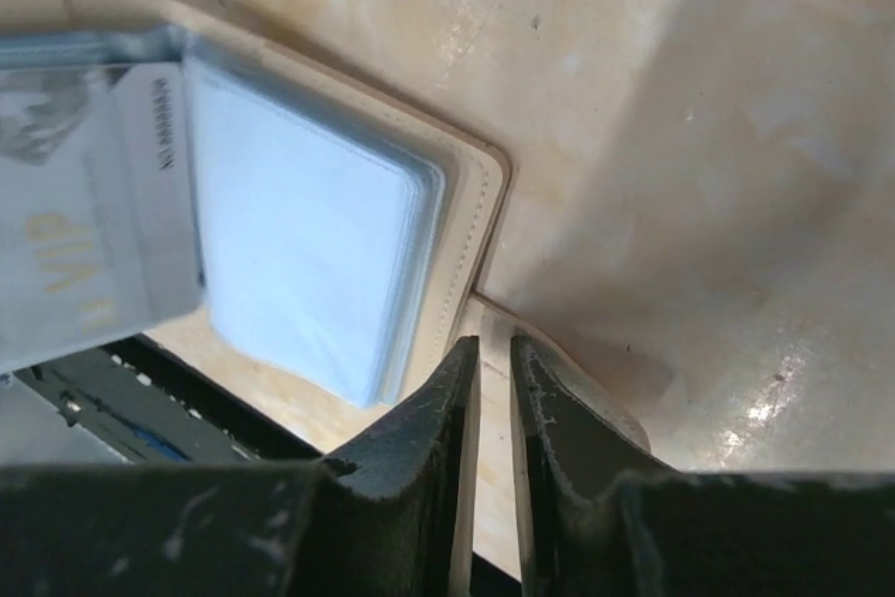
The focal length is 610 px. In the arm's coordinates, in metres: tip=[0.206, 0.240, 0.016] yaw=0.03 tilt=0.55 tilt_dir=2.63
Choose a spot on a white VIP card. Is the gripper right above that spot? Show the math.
White VIP card: at (55, 250)
Where the gripper would land: (502, 337)
Gap right in the image ≈ -0.091 m
Gap up in the image ≈ 0.024 m
Image right, in the arm's axes = (cos(yaw), sin(yaw)) = (cos(0.03), sin(0.03)) = (1.000, 0.030)
Image up, in the arm's axes = (-sin(yaw), cos(yaw)) = (-0.030, 1.000)
Move = gap right * image right + gap up * image up = -0.091 * (1.000, 0.030) + 0.024 * (-0.030, 1.000) = (-0.092, 0.021) m
Target = tip + move = (0.206, 0.240) + (-0.092, 0.021) = (0.114, 0.261) m
Length of the move = sqrt((-0.092)^2 + 0.021^2) = 0.094 m
Lined up (within 0.02 m)? 0.094 >= 0.02, so no
